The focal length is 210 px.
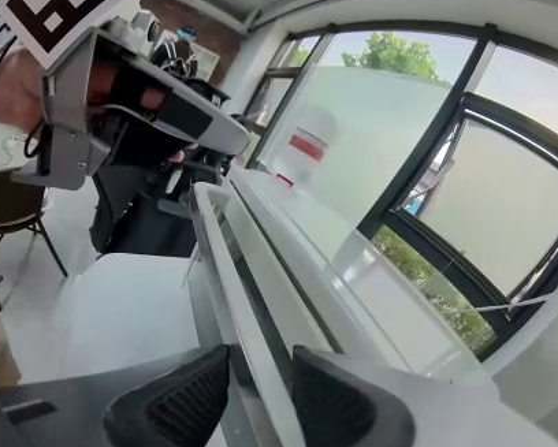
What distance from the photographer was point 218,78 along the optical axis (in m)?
3.13

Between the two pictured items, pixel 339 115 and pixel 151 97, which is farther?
pixel 339 115

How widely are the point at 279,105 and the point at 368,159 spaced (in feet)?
4.51

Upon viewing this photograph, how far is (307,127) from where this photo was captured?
104.0 centimetres

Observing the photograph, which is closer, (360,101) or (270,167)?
(270,167)

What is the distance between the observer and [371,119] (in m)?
1.43

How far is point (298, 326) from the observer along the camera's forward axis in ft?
0.37

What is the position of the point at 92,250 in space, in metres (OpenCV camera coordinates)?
(-1.150, 0.143, 0.978)

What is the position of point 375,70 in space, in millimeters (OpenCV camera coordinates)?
(806, -1278, 1454)

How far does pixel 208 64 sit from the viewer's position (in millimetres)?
2899

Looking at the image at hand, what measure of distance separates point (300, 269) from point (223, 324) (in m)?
0.06

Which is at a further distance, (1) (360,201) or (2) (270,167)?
(1) (360,201)

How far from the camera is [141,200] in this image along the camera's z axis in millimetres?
978

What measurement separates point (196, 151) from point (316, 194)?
0.97 m

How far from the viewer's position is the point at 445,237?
1010 mm

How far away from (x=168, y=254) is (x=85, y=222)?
1053 millimetres

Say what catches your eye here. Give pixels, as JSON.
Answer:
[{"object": "door handle", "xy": [235, 275]}]

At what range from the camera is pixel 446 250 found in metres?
0.89
